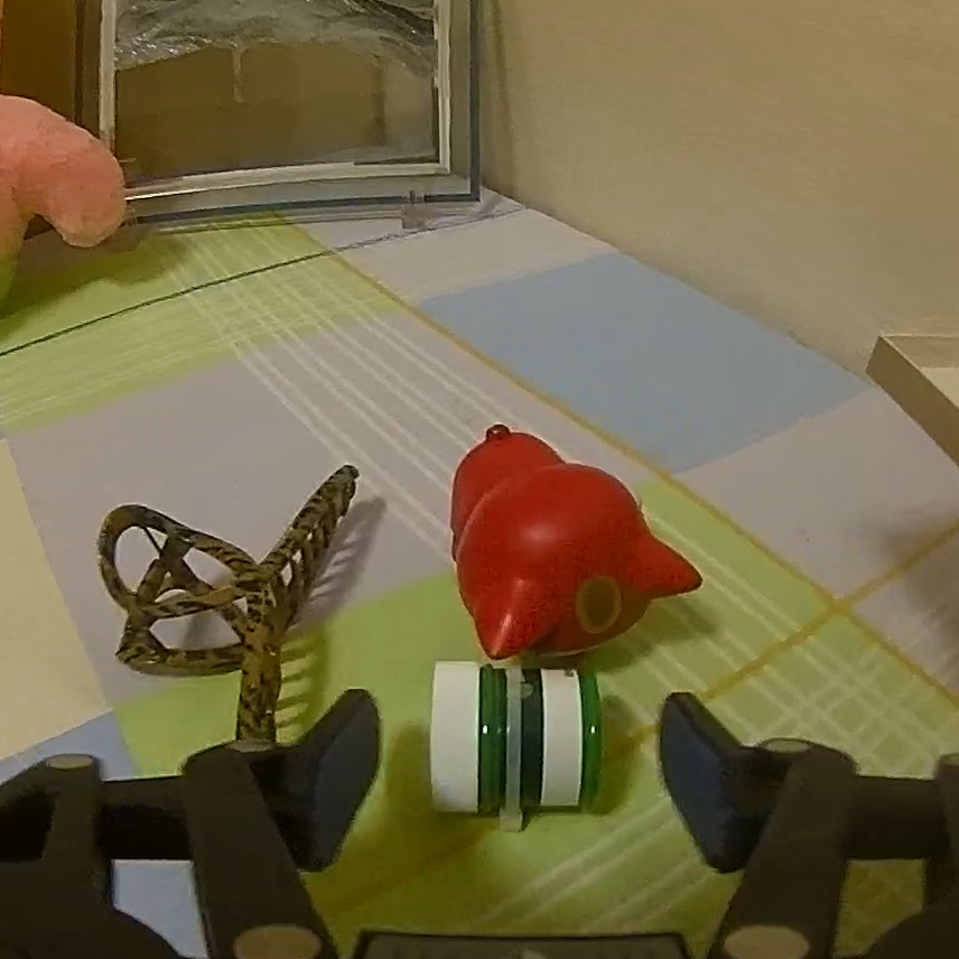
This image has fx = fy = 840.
| the spool width estimate (cm) | 3.2 |
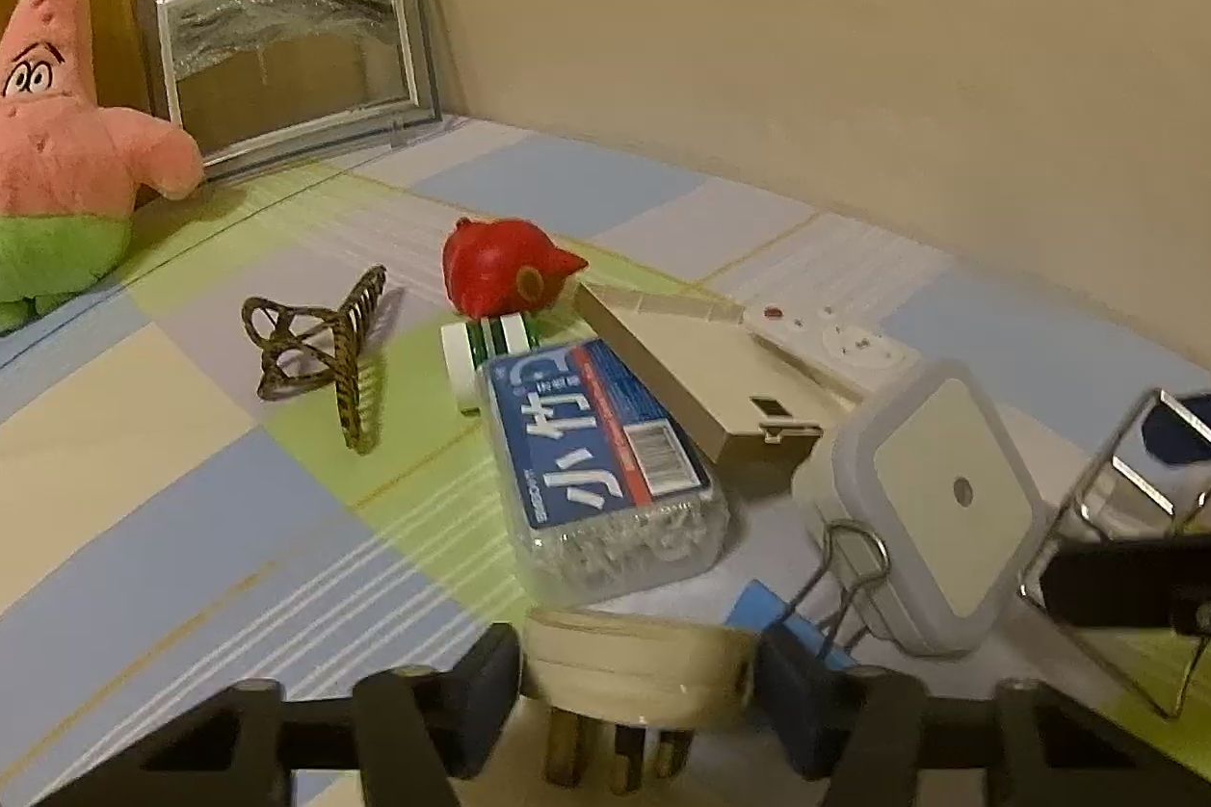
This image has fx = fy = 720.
| the blue label located at <593, 446> width estimate (cm) | 4.5 |
